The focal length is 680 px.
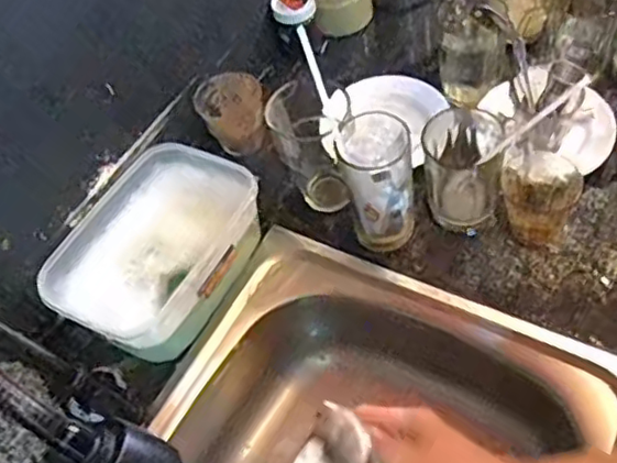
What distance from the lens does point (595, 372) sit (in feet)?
1.92

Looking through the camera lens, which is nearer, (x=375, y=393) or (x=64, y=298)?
(x=64, y=298)

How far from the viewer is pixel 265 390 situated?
722 millimetres

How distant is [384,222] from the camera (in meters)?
0.65

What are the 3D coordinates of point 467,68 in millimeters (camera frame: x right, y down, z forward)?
(179, -182, 747)

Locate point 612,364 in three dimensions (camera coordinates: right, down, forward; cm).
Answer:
(26.5, 11.7, 58.3)

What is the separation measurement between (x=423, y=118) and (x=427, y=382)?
0.955 ft

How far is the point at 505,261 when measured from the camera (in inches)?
25.96

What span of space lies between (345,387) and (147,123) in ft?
1.14

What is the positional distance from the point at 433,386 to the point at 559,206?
0.731ft

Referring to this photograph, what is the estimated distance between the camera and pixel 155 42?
74.3 cm

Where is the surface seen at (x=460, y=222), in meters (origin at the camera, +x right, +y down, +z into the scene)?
(0.152, -0.009, 0.674)

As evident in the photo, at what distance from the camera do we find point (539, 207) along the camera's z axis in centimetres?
68.5

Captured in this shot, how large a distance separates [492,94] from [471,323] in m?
0.28

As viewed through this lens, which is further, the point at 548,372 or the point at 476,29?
the point at 476,29

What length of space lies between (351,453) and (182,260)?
0.30m

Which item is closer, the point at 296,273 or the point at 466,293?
the point at 466,293

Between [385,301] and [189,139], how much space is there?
0.935 ft

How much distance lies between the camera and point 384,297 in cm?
66.2

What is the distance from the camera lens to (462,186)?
0.66 m

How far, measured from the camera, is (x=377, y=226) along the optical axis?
660 millimetres
